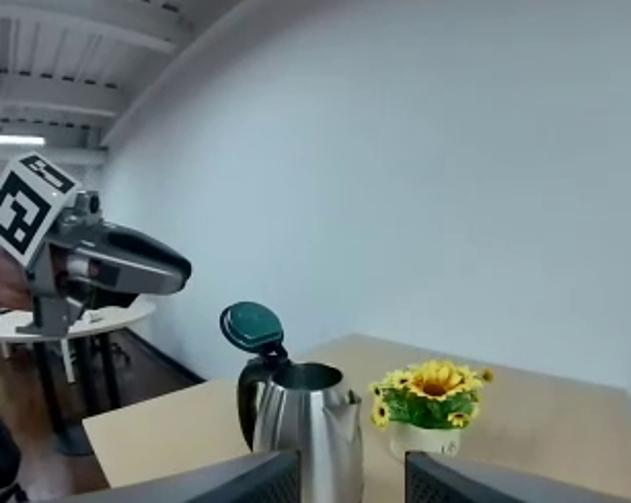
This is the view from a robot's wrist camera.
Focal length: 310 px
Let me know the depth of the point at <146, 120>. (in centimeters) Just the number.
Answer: 302
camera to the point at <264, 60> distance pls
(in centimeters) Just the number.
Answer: 173
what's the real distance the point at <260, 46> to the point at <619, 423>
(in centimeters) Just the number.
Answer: 235
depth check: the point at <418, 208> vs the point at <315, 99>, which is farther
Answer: point at <315, 99>
